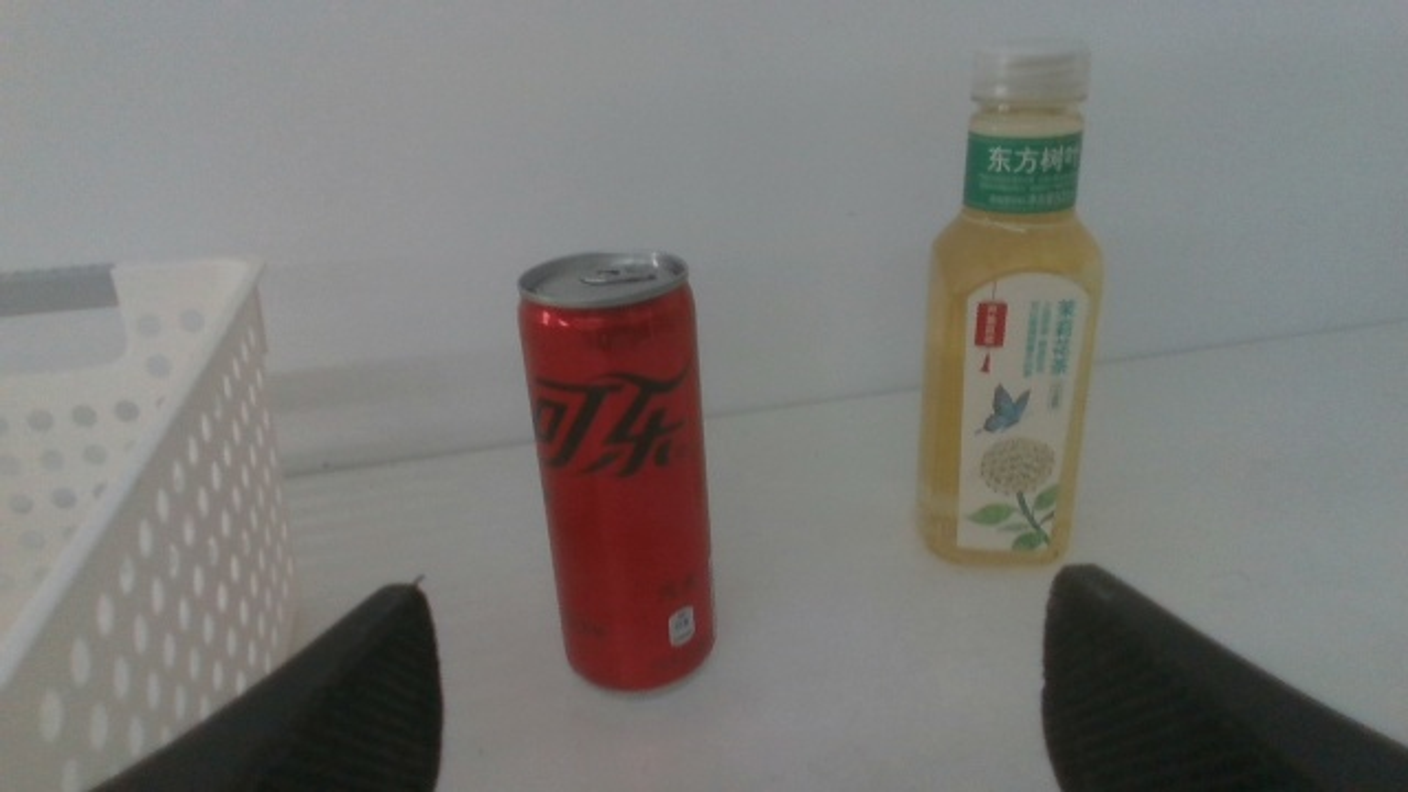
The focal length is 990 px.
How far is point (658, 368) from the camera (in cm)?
29.5
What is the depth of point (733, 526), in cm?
45.3
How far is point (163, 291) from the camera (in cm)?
35.8
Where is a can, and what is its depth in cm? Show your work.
Position in the image: (617, 465)
Endpoints: (542, 476), (704, 466)
Size in pixels = sqrt((704 - 542)^2 + (476 - 466)^2) = 162 px
Physical size ≈ 5.3 cm
Distance from the camera = focal length * physical size / size in pixels = 990 * 5.3 / 162 = 32.4 cm
